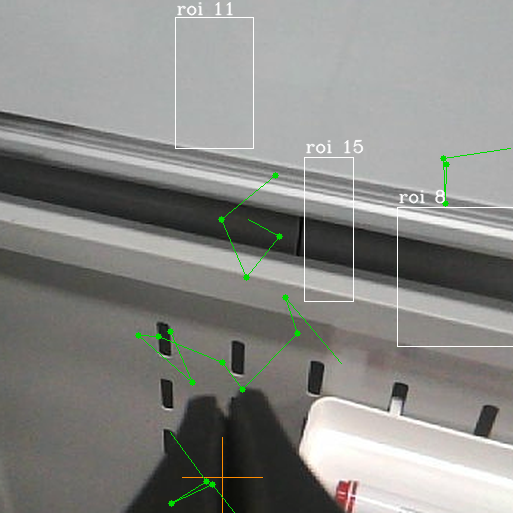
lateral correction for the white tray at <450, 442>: right
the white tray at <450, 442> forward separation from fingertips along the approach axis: 8 inches
